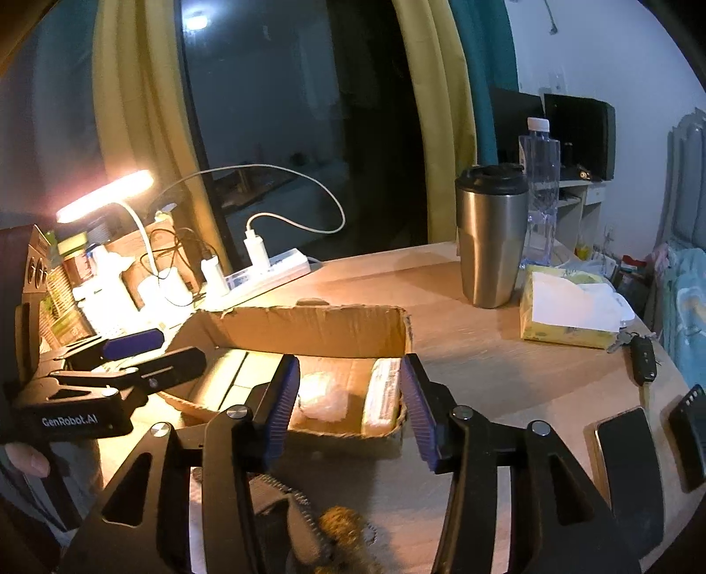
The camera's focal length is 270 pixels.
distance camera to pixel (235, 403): 26.4cm
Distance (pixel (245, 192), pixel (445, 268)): 61.9cm
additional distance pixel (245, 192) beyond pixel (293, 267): 27.2cm
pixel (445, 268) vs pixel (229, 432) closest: pixel (229, 432)
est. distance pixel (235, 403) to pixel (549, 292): 36.4cm
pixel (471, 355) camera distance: 26.7cm
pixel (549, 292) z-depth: 23.5cm
